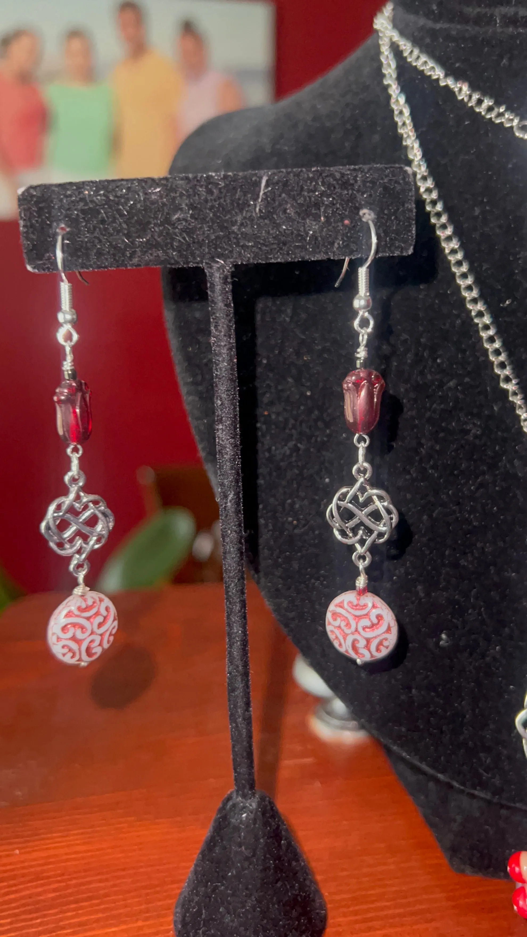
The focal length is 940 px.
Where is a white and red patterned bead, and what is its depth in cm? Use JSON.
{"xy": [82, 628], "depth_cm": 16.5}
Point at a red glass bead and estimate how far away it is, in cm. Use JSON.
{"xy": [362, 399], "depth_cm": 15.4}
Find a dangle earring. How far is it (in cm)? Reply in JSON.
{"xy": [359, 497], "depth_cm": 16.7}
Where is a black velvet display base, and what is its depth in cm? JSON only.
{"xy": [244, 228], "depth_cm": 14.4}
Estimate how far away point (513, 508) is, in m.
0.17
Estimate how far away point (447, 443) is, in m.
0.17
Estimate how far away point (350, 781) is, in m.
0.20
